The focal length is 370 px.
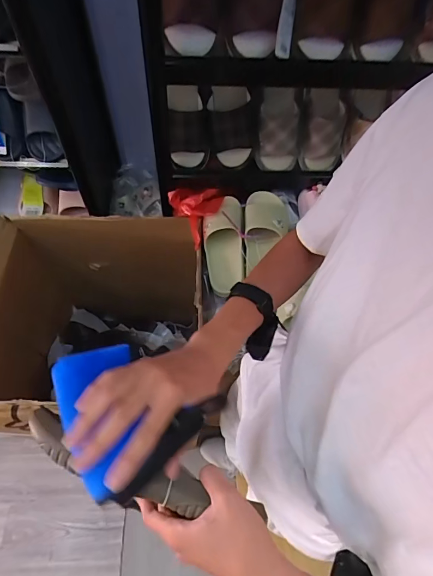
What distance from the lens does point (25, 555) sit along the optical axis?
50.07 inches

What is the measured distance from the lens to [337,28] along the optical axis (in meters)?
0.617

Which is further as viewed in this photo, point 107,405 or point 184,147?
point 184,147

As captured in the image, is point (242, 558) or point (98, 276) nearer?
point (242, 558)

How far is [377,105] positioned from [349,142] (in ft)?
0.311

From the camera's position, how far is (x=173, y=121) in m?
0.766

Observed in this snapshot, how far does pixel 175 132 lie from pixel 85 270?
1.958ft

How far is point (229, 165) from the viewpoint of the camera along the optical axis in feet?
2.828

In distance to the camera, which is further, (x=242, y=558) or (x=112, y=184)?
(x=112, y=184)

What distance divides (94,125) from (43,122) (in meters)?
0.237

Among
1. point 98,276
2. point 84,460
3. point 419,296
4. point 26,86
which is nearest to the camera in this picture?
point 419,296

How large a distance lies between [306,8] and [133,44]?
1.201 ft

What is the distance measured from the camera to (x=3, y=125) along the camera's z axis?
79.1 centimetres

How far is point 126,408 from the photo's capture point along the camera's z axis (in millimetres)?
342

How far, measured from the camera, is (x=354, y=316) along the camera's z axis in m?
0.349

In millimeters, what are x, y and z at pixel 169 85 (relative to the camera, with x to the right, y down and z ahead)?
(-82, -357, 651)

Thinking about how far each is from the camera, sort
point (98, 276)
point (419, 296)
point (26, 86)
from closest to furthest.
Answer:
point (419, 296), point (26, 86), point (98, 276)

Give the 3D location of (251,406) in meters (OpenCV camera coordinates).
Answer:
(0.056, 0.189, 0.589)

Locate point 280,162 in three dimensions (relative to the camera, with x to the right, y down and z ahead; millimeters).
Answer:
(149, -294, 866)

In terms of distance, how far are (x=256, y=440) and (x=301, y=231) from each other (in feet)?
1.014

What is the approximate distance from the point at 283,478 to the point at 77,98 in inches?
35.93

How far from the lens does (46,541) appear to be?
50.63 inches

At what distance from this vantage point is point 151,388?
0.353 m
